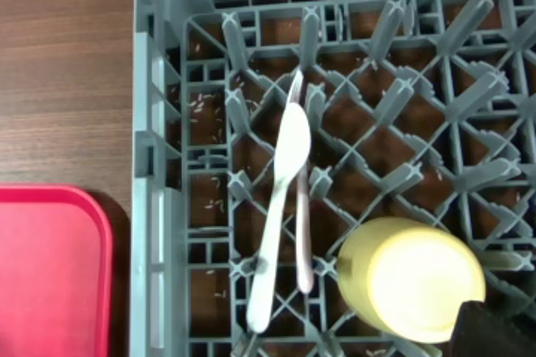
[request] Give the lateral move that would center the gripper on the spoon @ [292, 149].
[reply] 0.045 m right.
[request] I need the distance between the fingertips and the cup @ [408, 267].
[reply] I'd put it at 0.176 m.
[request] Report the distance the spoon @ [292, 149] lies ahead of the fingertips along the gripper's heading.
[reply] That'd be 0.223 m.
